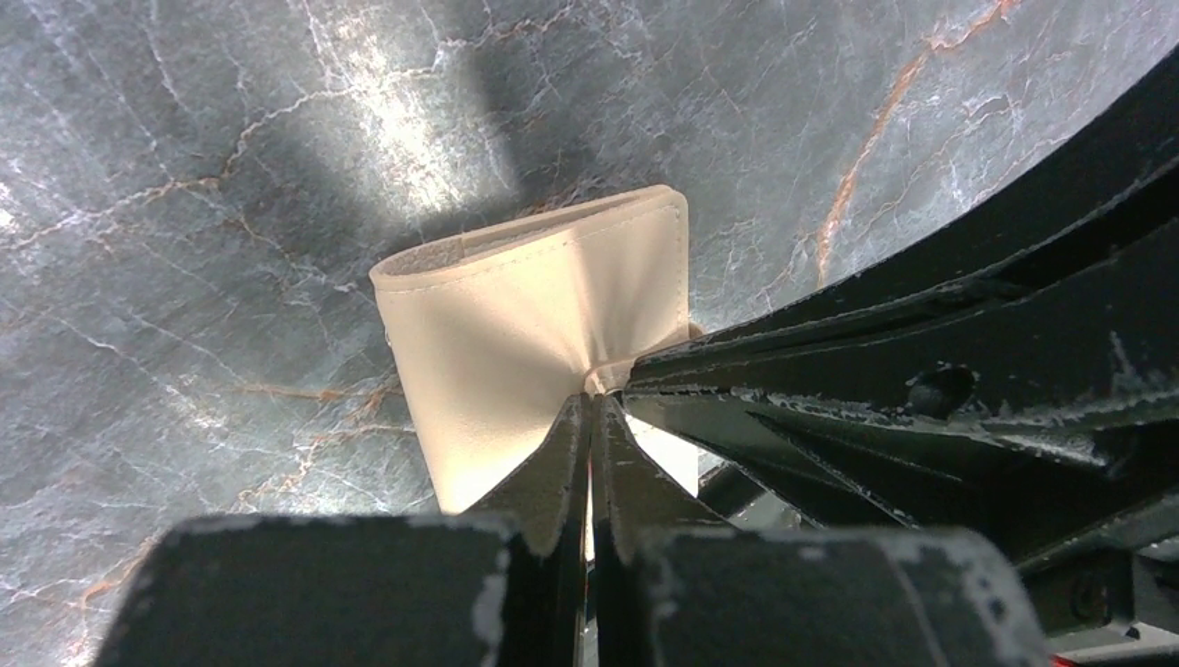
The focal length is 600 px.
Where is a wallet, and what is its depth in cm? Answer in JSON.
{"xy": [526, 305], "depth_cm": 13.6}
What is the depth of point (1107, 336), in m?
0.065
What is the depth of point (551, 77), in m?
0.129
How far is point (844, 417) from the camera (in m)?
0.096
